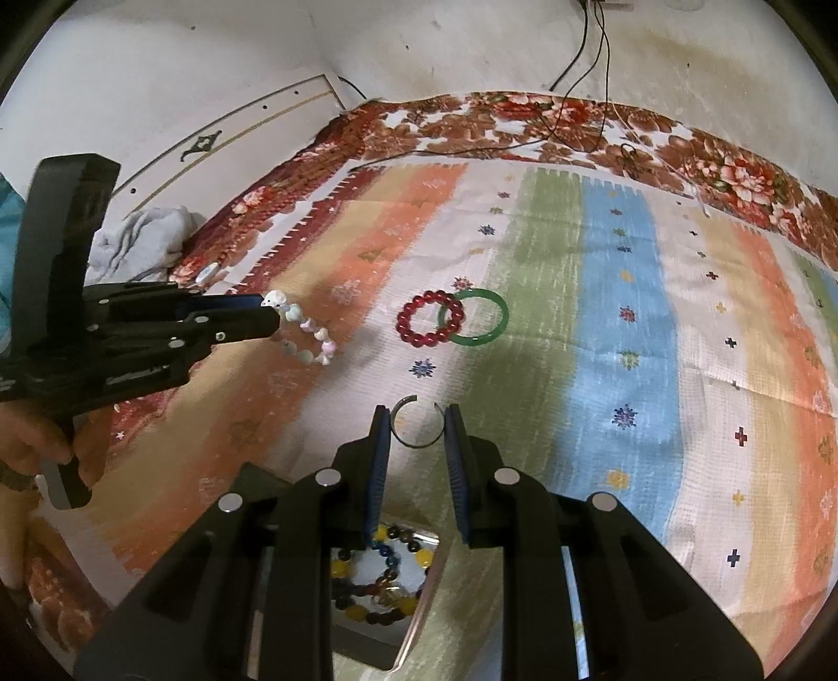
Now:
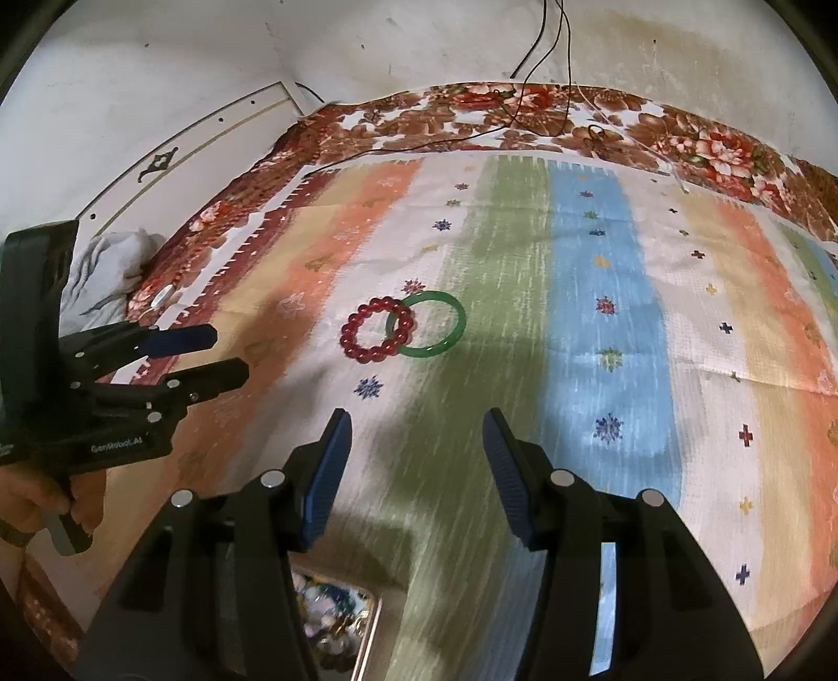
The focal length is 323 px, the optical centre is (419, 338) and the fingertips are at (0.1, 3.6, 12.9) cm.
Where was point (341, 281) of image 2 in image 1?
[395, 273]
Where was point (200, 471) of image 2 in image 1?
[253, 437]
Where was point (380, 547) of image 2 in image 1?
[429, 506]
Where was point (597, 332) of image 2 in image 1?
[619, 336]
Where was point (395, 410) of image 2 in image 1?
[446, 389]
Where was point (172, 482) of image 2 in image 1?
[221, 445]
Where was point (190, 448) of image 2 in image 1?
[243, 417]
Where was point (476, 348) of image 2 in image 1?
[516, 342]
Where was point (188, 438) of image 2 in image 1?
[240, 407]
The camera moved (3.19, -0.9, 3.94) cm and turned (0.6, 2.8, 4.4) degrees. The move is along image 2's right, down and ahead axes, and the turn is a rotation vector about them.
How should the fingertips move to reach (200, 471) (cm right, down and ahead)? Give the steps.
In image 1: (253, 437)
Lens distortion: too large to triangulate
Depth by eye ≈ 21.9 cm
Right of the camera ≈ -19.4 cm
Down from the camera ≈ 11.7 cm
Offset = (right, down, depth) − fingertips = (-19.4, 11.7, 21.9) − (0.1, 3.6, 12.9) = (-19.5, 8.1, 9.0) cm
Between the fingers? no
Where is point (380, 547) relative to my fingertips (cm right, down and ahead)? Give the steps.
In image 1: (429, 506)
Lens distortion: too large to triangulate
Depth by eye ≈ 17.8 cm
Right of the camera ≈ -2.5 cm
Down from the camera ≈ 13.7 cm
Offset = (right, down, depth) − fingertips = (-2.5, 13.7, 17.8) − (0.1, 3.6, 12.9) = (-2.6, 10.1, 4.9) cm
Between the fingers? no
